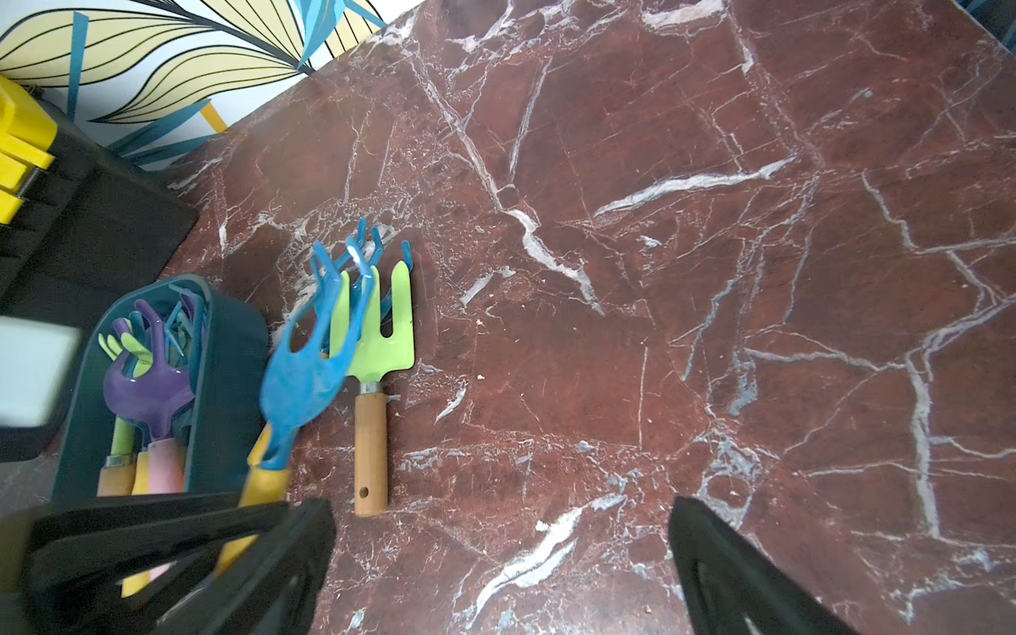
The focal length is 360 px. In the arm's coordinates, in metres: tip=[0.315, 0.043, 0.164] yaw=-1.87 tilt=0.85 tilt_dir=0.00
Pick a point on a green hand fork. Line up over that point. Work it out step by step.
Green hand fork: pixel (384, 340)
Where the gripper would land: (575, 476)
Error right in the picture ≈ -0.148 m
Error up in the picture ≈ 0.093 m
Picture right, in the arm's axes = (cos(yaw), sin(yaw)) = (cos(-1.87), sin(-1.87)) = (-0.295, -0.956)
Picture up, in the arm's axes = (-sin(yaw), cos(yaw)) = (0.956, -0.295)
Move = error right × picture right + error up × picture up = -0.148 × (-0.295, -0.956) + 0.093 × (0.956, -0.295) = (0.133, 0.114) m
Goal = tip + move = (0.315, 0.043) + (0.133, 0.114) = (0.448, 0.157) m
Length of the move = √(0.133² + 0.114²) = 0.175 m
Lined up before the move (within 0.02 m)? 0.175 ≥ 0.02, so no
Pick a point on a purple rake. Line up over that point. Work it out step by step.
Purple rake: pixel (147, 379)
Where the gripper would land: (575, 476)
Error right in the picture ≈ -0.341 m
Error up in the picture ≈ 0.063 m
Picture right, in the arm's axes = (cos(yaw), sin(yaw)) = (cos(-1.87), sin(-1.87)) = (-0.295, -0.956)
Picture up, in the arm's axes = (-sin(yaw), cos(yaw)) = (0.956, -0.295)
Move = error right × picture right + error up × picture up = -0.341 × (-0.295, -0.956) + 0.063 × (0.956, -0.295) = (0.161, 0.307) m
Goal = tip + move = (0.315, 0.043) + (0.161, 0.307) = (0.476, 0.350) m
Length of the move = √(0.161² + 0.307²) = 0.347 m
Lined up before the move (within 0.02 m)? 0.347 ≥ 0.02, so no
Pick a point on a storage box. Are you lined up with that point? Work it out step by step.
Storage box: pixel (237, 352)
Where the gripper would land: (575, 476)
Error right in the picture ≈ -0.276 m
Error up in the picture ≈ 0.085 m
Picture right, in the arm's axes = (cos(yaw), sin(yaw)) = (cos(-1.87), sin(-1.87)) = (-0.295, -0.956)
Picture up, in the arm's axes = (-sin(yaw), cos(yaw)) = (0.956, -0.295)
Move = error right × picture right + error up × picture up = -0.276 × (-0.295, -0.956) + 0.085 × (0.956, -0.295) = (0.163, 0.239) m
Goal = tip + move = (0.315, 0.043) + (0.163, 0.239) = (0.478, 0.282) m
Length of the move = √(0.163² + 0.239²) = 0.289 m
Lined up (within 0.02 m)? 0.289 ≥ 0.02, so no
